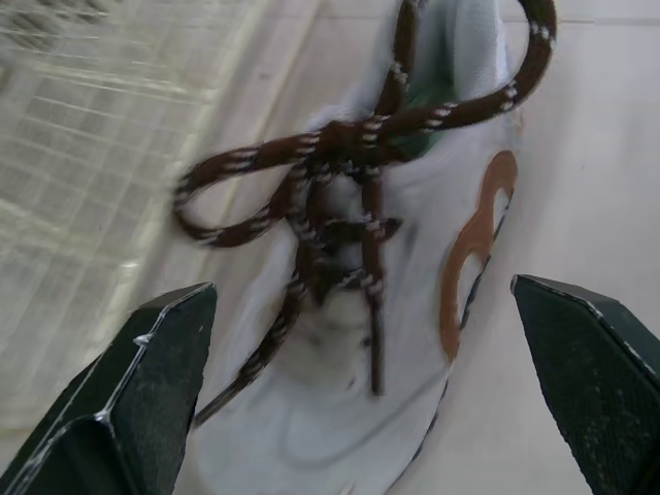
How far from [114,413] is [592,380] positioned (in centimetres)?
8.0

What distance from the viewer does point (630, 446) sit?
6.4 centimetres

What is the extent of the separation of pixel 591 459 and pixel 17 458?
0.093 metres

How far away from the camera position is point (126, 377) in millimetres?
62

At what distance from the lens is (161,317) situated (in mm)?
73

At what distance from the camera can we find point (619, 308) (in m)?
0.074

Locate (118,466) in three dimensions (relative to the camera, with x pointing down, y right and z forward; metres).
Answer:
(0.033, -0.032, 0.060)

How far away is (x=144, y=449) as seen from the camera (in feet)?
0.215

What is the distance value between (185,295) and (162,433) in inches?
1.08

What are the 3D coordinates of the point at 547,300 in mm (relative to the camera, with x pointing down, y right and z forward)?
(11, 47, 88)

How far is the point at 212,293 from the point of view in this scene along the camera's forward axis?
9.7cm

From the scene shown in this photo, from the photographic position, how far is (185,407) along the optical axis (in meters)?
0.080

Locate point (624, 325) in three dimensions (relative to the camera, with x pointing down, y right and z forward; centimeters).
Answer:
(1.3, 5.1, 6.9)

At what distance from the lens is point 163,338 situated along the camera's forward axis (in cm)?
7.2

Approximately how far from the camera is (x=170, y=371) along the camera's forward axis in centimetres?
7.4
